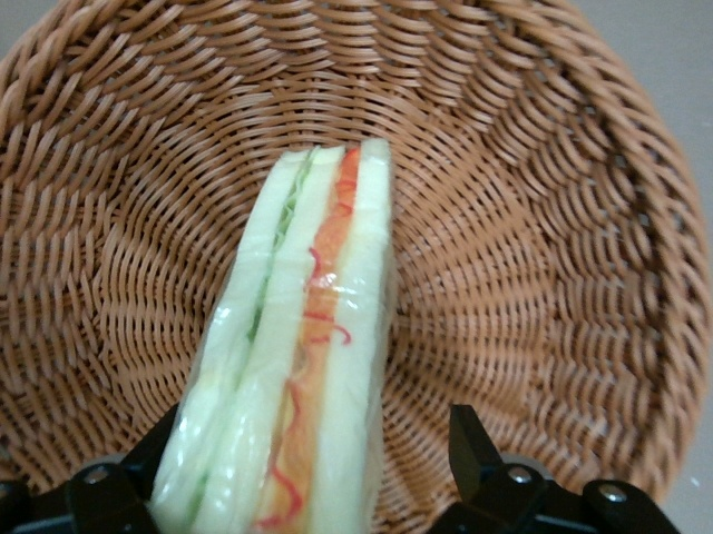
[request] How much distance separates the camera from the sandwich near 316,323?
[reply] 12.5 cm
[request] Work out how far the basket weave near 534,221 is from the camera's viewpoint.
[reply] 19.1 cm
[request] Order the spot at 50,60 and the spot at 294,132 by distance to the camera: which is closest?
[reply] The spot at 50,60
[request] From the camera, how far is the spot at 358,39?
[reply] 17.0 cm
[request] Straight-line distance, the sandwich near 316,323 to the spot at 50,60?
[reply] 13.6 cm
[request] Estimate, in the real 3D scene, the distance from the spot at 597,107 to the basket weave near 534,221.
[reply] 5.7 cm
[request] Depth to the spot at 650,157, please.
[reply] 14.4 cm
